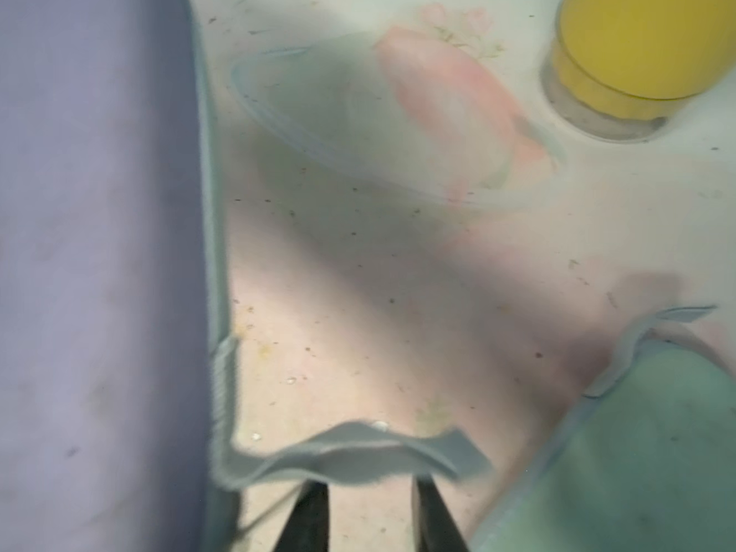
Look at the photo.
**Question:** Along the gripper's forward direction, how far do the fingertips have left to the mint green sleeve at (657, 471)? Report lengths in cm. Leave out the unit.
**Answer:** 6

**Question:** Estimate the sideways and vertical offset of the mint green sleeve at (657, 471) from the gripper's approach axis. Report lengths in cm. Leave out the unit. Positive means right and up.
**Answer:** (14, -7)

